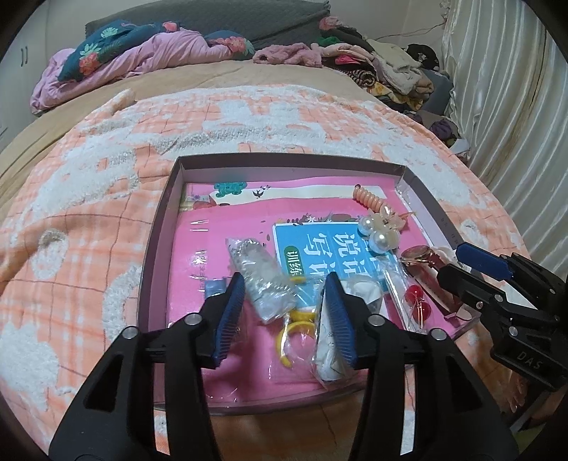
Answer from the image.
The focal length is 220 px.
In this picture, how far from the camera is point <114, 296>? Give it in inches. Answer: 5.3
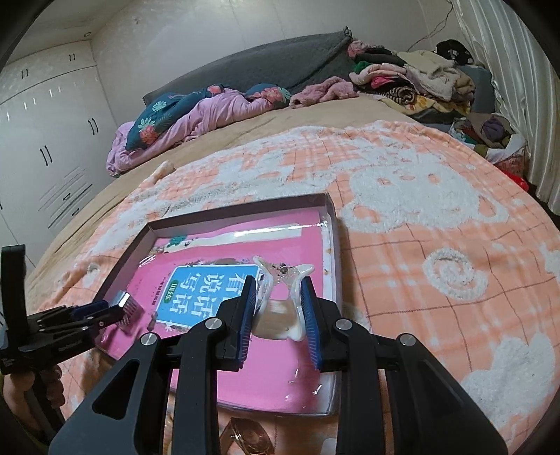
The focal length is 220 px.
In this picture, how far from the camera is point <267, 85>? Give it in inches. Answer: 48.1
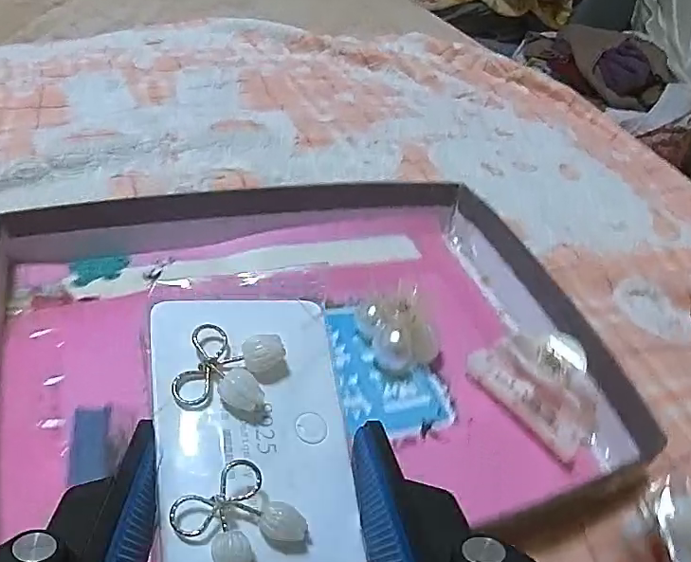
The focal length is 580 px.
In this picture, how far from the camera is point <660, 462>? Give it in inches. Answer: 10.9
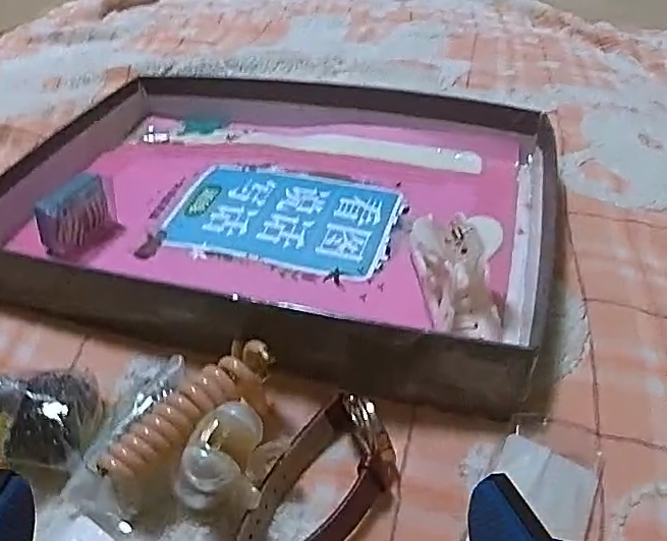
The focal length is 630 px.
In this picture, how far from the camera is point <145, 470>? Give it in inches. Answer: 7.9
